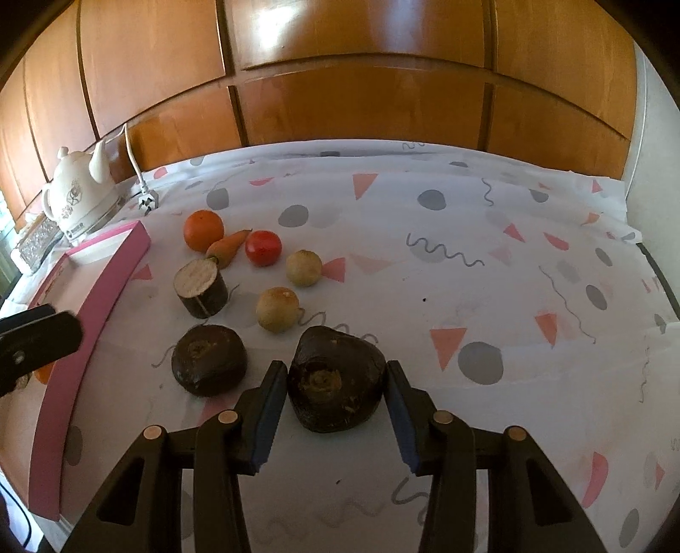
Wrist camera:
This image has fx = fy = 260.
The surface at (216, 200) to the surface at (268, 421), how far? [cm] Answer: 26.1 cm
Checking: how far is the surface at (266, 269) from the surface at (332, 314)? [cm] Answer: 6.9 cm
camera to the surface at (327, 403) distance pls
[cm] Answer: 9.7 cm
